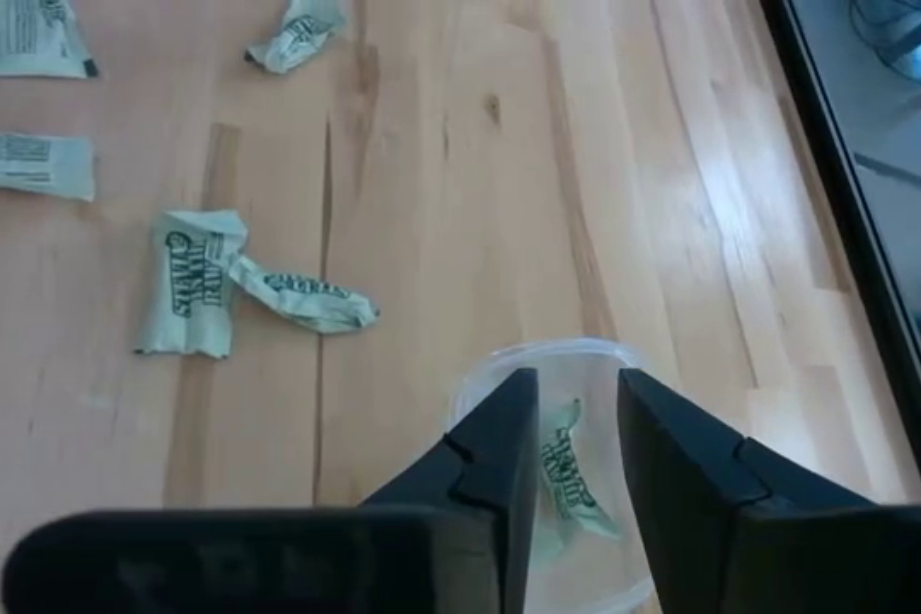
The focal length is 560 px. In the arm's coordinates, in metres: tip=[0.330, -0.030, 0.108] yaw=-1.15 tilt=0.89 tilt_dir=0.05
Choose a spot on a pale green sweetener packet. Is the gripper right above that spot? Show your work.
Pale green sweetener packet: at (41, 162)
Going straight down, the gripper lands at: (431, 481)
Gap right in the image ≈ -0.143 m
Gap up in the image ≈ 0.090 m
Image right, in the arm's axes = (cos(yaw), sin(yaw)) = (cos(-1.15), sin(-1.15)) = (0.408, -0.913)
Image up, in the arm's axes = (-sin(yaw), cos(yaw)) = (0.913, 0.408)
Move = gap right * image right + gap up * image up = -0.143 * (0.408, -0.913) + 0.090 * (0.913, 0.408) = (0.024, 0.167) m
Target = tip + move = (0.330, -0.030) + (0.024, 0.167) = (0.354, 0.137) m
Distance to move = sqrt(0.024^2 + 0.167^2) = 0.169 m
Lined up (within 0.02 m)? 0.169 >= 0.02, so no
